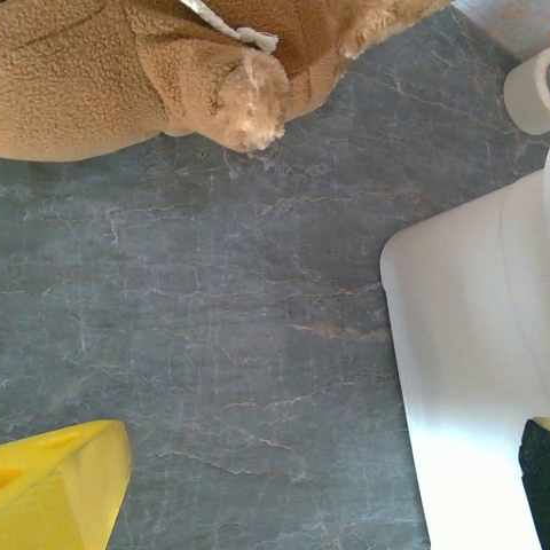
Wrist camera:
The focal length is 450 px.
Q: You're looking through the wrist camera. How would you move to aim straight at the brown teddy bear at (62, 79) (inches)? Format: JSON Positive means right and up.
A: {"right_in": -4, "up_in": 3}
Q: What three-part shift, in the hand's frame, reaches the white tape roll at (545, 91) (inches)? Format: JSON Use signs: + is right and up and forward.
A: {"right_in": 8, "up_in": 2, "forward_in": 14}
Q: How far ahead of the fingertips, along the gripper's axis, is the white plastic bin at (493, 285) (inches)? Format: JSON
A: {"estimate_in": 5}
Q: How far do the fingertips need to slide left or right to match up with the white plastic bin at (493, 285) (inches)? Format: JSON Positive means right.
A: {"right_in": 3}
